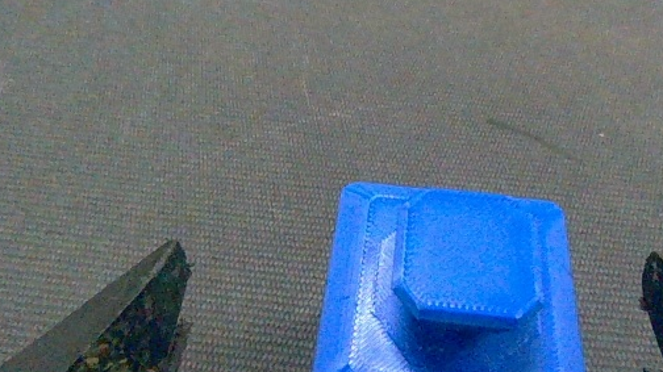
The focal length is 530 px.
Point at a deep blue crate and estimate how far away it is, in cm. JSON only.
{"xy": [447, 350], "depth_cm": 8.3}
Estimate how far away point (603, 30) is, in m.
0.269
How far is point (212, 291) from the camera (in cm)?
17.0
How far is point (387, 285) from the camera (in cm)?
8.9
